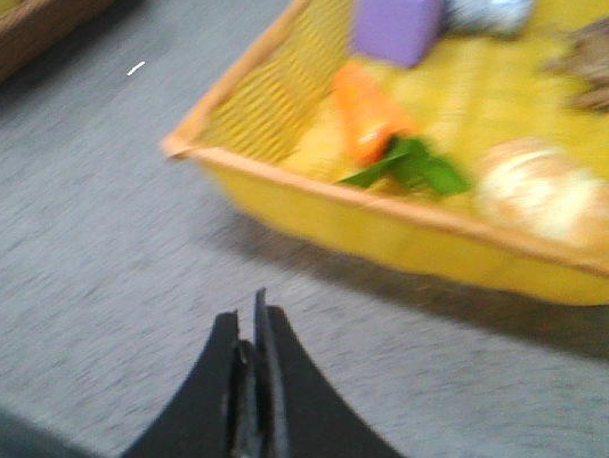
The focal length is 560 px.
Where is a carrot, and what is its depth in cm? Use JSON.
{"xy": [372, 115], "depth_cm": 36.3}
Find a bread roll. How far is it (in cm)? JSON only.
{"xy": [534, 190], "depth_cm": 29.5}
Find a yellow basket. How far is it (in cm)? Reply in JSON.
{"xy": [480, 93], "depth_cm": 46.0}
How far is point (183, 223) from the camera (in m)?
0.366
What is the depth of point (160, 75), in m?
0.503
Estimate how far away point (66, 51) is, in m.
0.534
